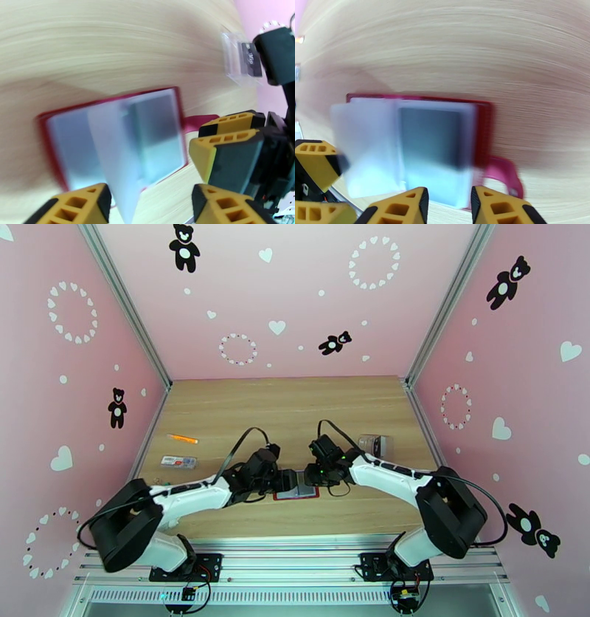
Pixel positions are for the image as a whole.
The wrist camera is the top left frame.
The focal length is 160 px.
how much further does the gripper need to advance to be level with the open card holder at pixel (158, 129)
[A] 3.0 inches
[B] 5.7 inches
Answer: [A] 3.0 inches
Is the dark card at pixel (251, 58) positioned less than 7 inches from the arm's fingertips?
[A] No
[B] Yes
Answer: [A] No
